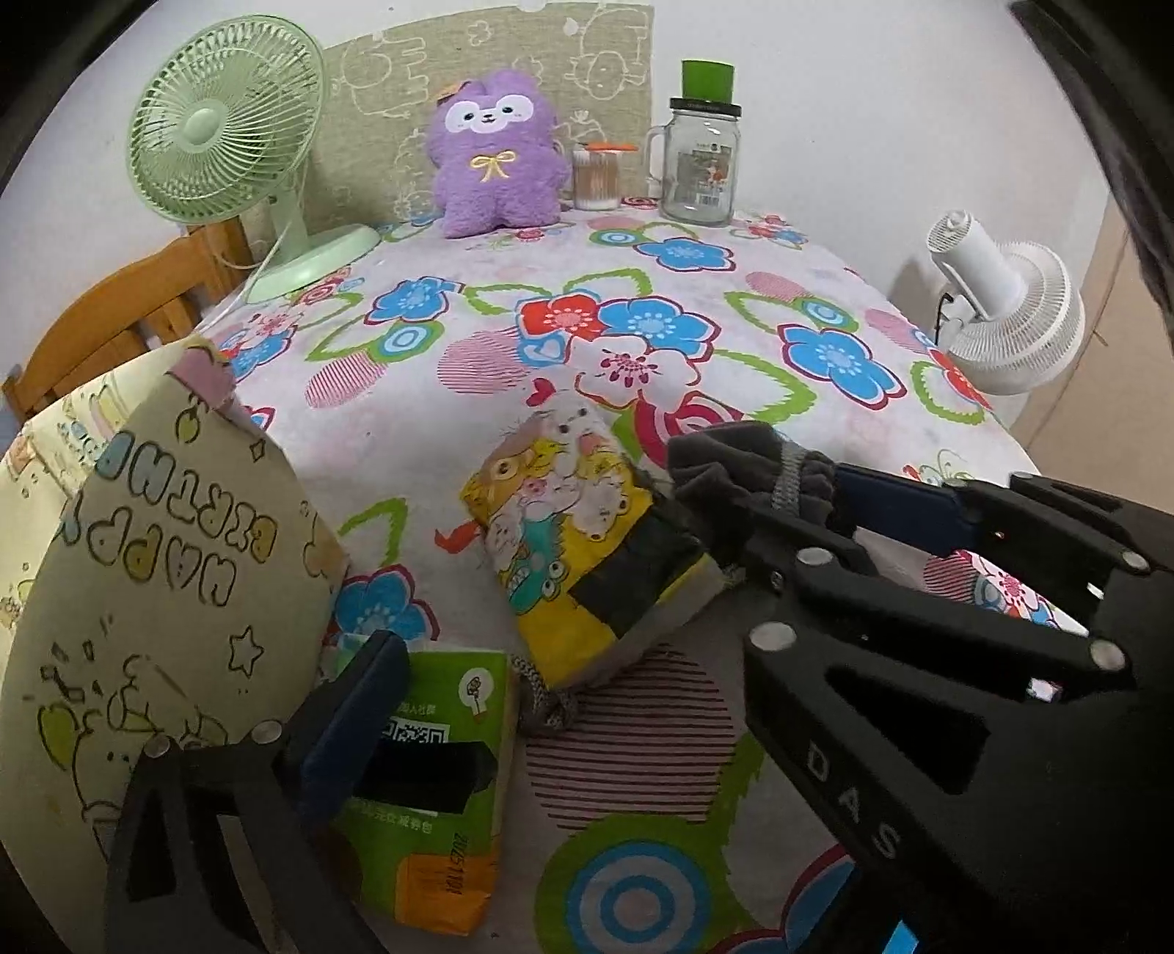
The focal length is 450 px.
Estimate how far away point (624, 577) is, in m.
0.10
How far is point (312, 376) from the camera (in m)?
0.23
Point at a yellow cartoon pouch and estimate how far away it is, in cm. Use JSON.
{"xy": [601, 568], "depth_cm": 10.6}
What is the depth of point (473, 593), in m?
0.14
